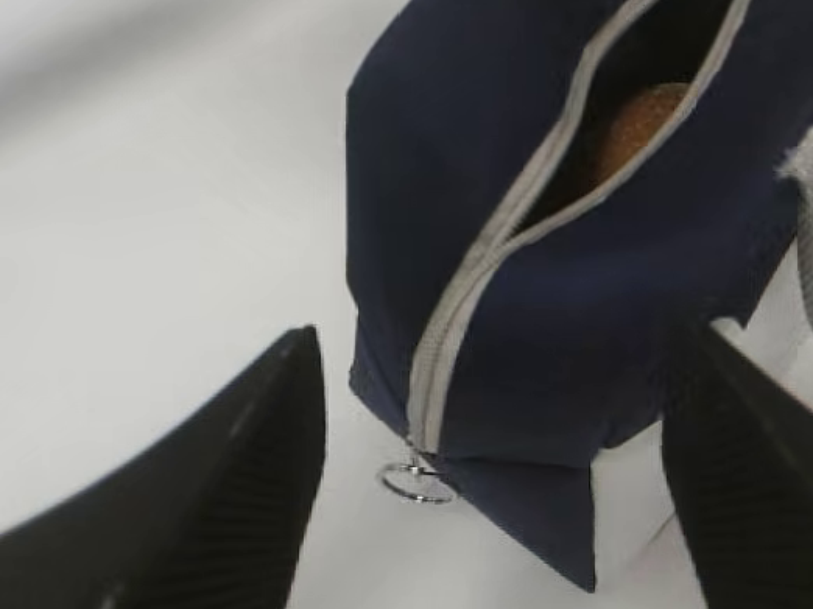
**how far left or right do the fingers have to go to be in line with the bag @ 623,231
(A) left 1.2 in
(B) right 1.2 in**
(B)

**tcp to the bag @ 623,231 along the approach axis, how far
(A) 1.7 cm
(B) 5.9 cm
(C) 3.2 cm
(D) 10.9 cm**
(B)

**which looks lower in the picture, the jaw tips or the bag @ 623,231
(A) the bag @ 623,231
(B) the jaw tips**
(B)

